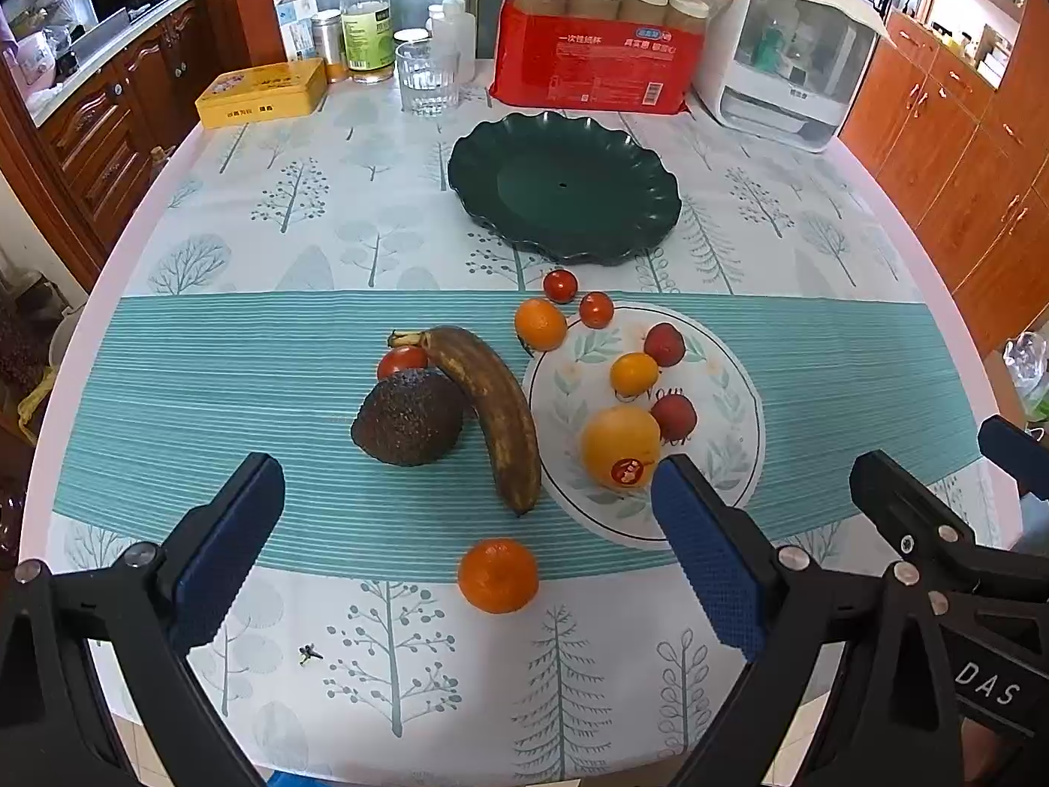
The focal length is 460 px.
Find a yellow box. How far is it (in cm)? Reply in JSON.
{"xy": [279, 90], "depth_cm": 53.6}
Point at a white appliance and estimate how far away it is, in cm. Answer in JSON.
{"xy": [785, 60], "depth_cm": 46.6}
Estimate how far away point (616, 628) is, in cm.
23.9
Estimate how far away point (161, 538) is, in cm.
26.2
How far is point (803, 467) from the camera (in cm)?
29.3
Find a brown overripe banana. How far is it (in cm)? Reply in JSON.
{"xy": [471, 365], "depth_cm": 31.2}
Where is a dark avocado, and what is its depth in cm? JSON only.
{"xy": [409, 419], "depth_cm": 26.5}
